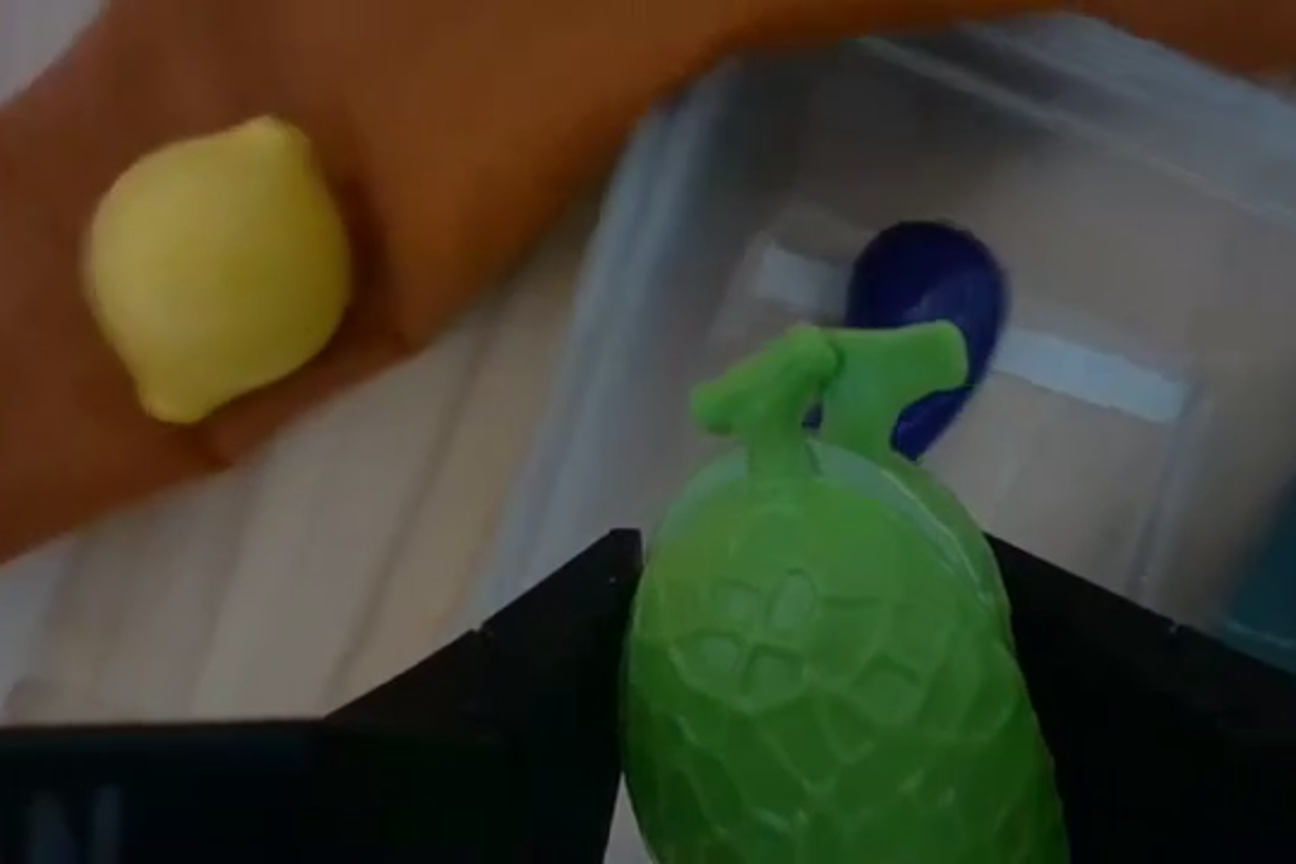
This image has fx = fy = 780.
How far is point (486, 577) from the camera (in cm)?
18.3
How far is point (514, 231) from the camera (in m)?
0.145
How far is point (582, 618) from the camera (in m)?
0.078
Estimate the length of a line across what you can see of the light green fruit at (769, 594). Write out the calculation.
Real size ≈ 3.9 cm
Edge pixels: (637, 594), (1004, 594)
Apparent size = 1004 - 637 = 367 px
